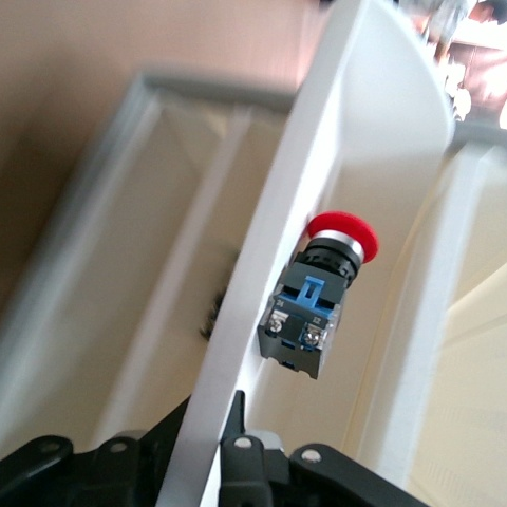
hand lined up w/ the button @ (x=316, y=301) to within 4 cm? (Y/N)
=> N
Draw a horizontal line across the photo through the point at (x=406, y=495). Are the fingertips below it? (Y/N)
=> N
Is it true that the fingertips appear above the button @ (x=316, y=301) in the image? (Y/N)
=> N
